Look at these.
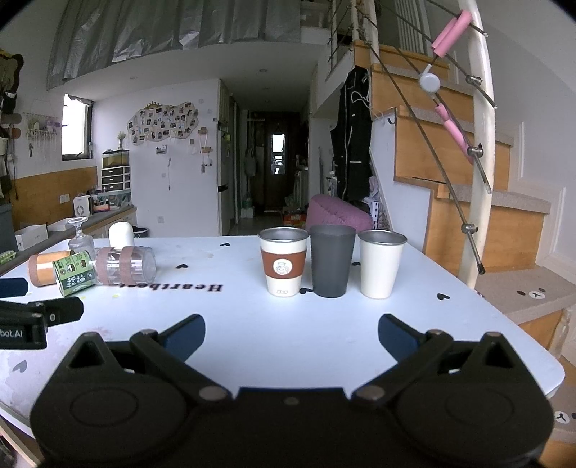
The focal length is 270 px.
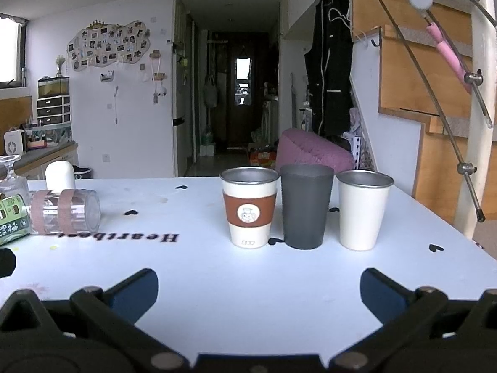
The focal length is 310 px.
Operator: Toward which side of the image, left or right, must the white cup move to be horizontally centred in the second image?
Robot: Left.
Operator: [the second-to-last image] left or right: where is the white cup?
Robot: Right.
